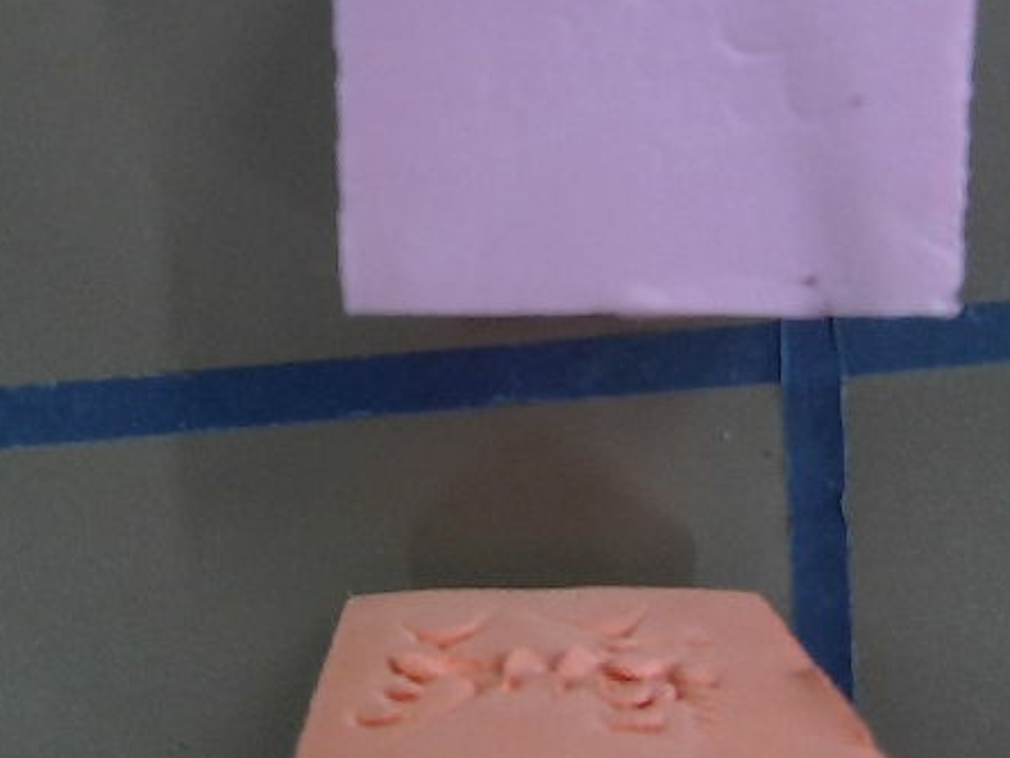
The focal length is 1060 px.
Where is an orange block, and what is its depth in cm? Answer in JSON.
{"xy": [579, 713], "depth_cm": 11.7}
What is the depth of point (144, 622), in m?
0.17
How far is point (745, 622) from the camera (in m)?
0.14
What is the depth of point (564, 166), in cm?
10.4
